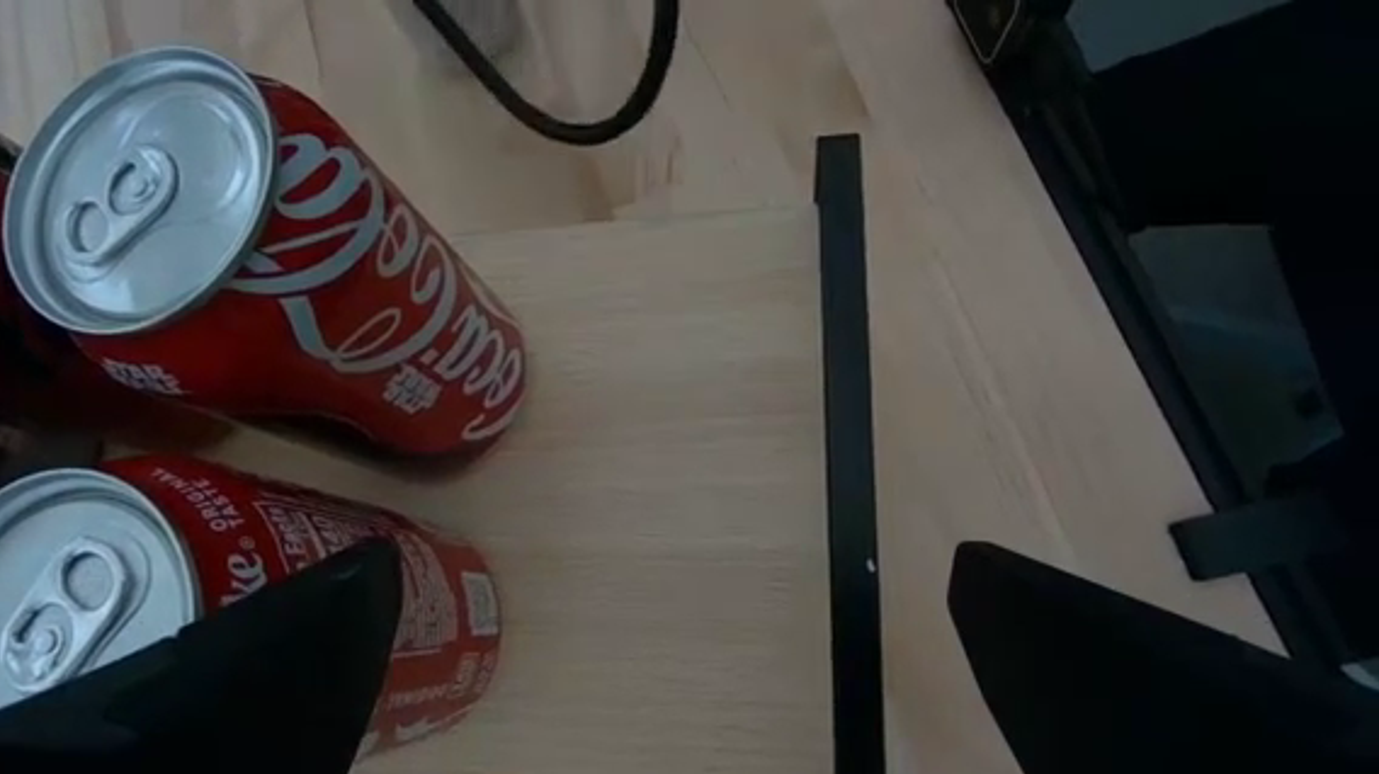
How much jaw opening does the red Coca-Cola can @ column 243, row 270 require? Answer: 5 centimetres
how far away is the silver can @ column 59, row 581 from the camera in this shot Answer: 12 centimetres
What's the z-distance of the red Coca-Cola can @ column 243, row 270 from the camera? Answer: 13 centimetres
